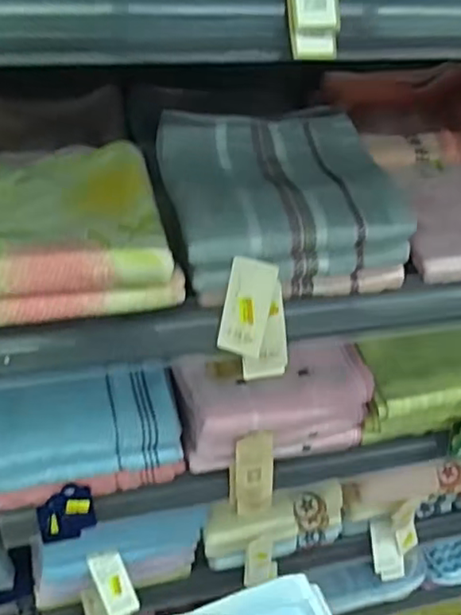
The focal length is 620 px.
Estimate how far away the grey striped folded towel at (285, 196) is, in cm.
52.8
